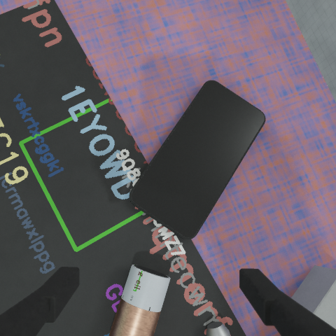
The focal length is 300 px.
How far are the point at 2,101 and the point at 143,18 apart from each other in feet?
0.530

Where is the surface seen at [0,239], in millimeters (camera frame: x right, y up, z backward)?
(-141, -60, -247)

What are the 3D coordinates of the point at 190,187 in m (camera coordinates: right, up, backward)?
(0.020, -0.018, -0.271)

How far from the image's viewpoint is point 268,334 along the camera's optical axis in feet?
0.878

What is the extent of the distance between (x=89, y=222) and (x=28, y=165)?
0.074 m

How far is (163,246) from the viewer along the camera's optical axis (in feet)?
0.873

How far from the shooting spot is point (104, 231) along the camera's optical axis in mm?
261

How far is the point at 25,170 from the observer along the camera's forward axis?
260 millimetres

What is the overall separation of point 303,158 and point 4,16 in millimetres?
321

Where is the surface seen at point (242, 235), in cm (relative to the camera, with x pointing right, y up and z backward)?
(6.8, -6.1, -28.1)

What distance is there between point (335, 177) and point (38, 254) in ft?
0.936

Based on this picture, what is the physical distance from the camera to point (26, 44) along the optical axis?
282mm

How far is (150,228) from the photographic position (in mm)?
267

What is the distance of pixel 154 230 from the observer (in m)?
0.267

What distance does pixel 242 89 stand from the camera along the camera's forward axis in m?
0.309

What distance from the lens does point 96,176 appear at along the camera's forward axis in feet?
0.881
